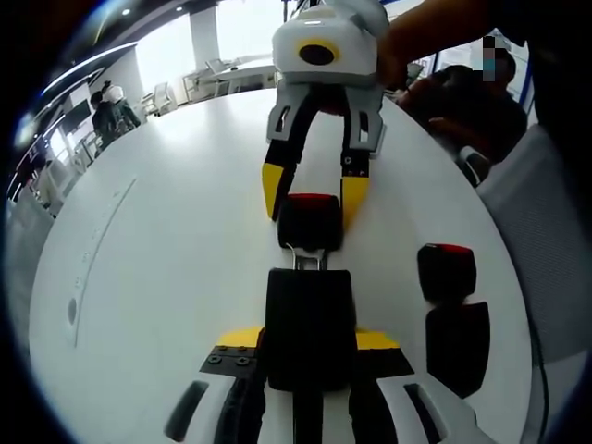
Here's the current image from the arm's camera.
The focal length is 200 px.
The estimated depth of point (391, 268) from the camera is 0.151 metres.
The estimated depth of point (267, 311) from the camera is 0.099 metres.
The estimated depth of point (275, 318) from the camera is 0.093 metres.
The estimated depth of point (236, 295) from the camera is 0.139 metres.
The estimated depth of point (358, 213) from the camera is 0.183 metres.
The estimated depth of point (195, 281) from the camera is 0.144 metres.
